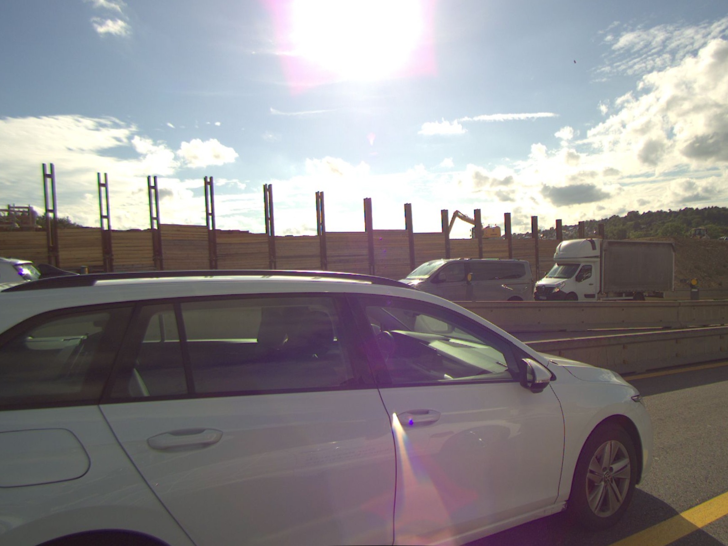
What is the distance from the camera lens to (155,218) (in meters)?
21.8

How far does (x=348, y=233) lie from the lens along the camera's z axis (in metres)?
26.9

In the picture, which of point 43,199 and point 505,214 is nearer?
point 43,199

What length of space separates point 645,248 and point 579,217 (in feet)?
58.5

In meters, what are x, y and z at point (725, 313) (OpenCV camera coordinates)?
(12.17, 1.31, 14.49)

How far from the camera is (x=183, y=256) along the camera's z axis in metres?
22.4

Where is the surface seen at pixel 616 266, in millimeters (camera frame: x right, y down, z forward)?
(12272, -280, 21172)

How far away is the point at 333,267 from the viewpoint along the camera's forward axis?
26.4 meters

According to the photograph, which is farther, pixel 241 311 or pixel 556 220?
pixel 556 220

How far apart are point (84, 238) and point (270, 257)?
27.4ft

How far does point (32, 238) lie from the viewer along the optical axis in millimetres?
19542

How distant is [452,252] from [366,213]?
23.7 feet

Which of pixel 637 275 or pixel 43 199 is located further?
pixel 637 275

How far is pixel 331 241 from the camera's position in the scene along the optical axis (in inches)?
1037

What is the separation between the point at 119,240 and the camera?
21.1 m

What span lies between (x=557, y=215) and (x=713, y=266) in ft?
51.7

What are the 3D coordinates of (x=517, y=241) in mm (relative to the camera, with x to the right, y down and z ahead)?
(11902, -2373, 34239)

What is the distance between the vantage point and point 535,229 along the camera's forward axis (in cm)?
3540

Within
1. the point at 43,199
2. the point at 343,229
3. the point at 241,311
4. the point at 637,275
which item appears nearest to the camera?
the point at 241,311

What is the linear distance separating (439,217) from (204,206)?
15.4m

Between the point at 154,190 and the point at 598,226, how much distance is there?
36292mm

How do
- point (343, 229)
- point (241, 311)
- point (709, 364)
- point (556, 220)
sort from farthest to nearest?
point (556, 220) > point (343, 229) > point (709, 364) > point (241, 311)

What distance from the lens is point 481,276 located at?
563 inches
